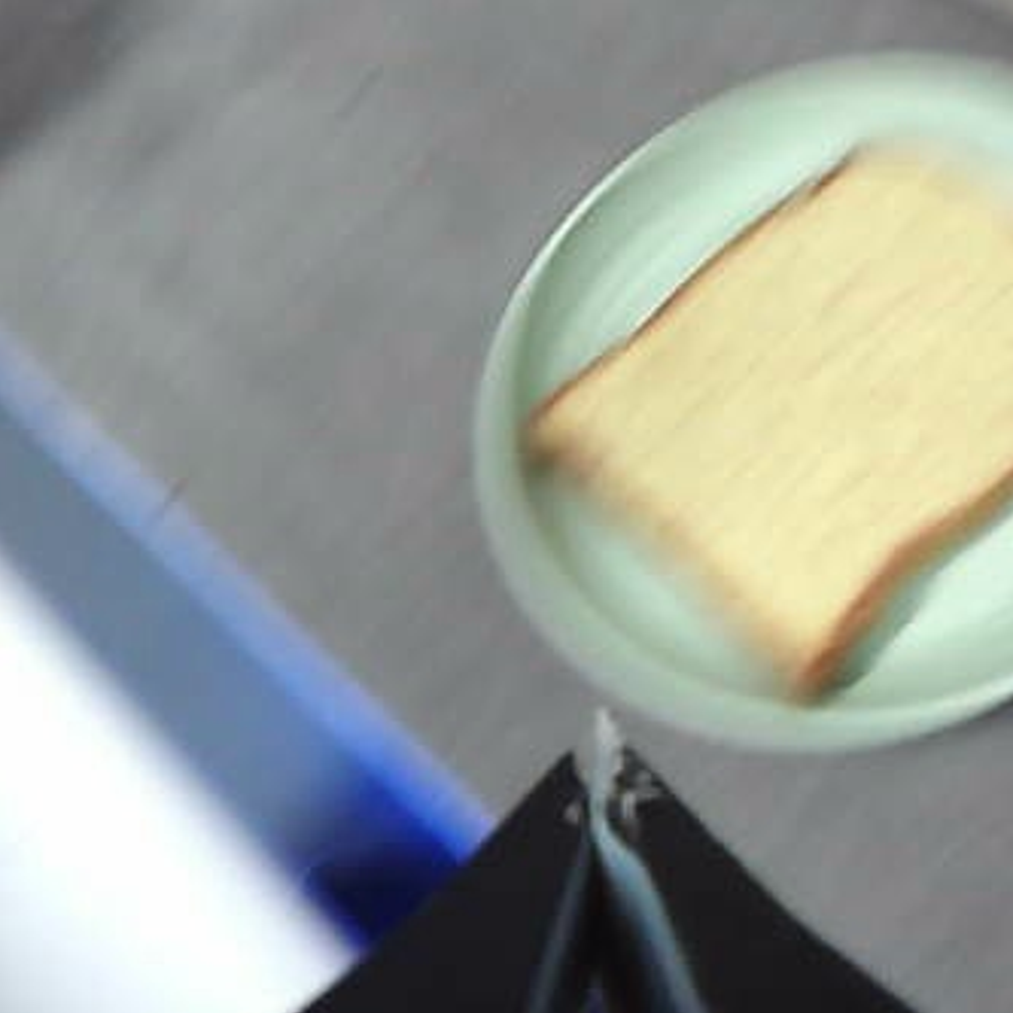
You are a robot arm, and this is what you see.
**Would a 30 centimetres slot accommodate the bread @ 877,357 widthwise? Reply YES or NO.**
YES

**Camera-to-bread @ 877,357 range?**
roughly 38.4 centimetres

